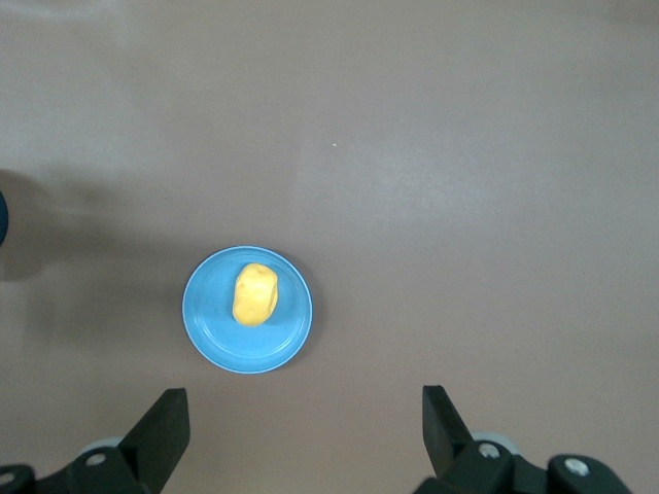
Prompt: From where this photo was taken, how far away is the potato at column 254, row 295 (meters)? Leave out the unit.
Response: 0.564

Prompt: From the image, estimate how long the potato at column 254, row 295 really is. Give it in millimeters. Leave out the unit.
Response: 89

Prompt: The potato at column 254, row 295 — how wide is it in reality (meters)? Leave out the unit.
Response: 0.063

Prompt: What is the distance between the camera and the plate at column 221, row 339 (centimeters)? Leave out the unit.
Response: 62.3

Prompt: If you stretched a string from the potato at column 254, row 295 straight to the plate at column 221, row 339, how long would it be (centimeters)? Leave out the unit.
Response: 11.4

